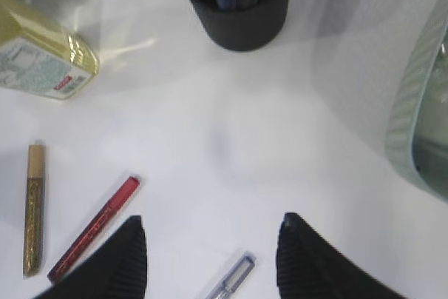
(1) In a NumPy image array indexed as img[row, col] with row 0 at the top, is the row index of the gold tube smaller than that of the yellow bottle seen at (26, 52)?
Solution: no
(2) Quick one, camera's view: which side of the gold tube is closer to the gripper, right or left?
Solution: right
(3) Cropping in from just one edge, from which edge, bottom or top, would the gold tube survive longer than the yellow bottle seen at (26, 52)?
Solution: top
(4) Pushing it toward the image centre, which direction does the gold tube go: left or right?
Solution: right
